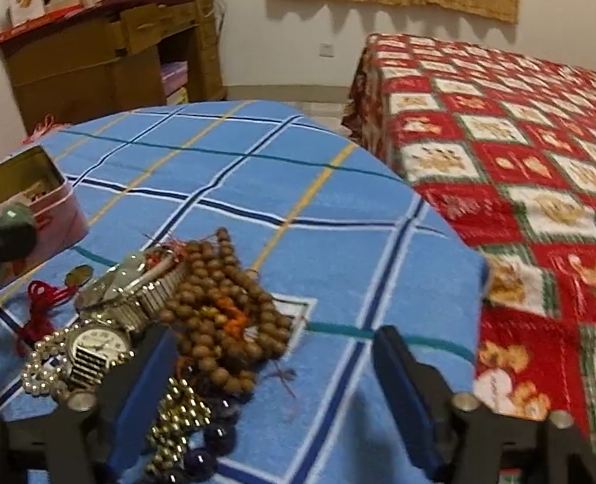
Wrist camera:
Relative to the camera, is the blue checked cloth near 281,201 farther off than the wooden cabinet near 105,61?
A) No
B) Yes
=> A) No
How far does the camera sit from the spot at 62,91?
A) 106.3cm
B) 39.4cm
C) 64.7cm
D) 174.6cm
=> A) 106.3cm
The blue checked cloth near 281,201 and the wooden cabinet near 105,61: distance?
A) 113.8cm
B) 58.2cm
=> A) 113.8cm
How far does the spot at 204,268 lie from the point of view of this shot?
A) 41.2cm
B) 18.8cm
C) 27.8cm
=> B) 18.8cm
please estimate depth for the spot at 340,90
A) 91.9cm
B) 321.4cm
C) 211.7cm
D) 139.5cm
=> C) 211.7cm
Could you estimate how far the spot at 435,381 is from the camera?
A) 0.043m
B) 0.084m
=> B) 0.084m
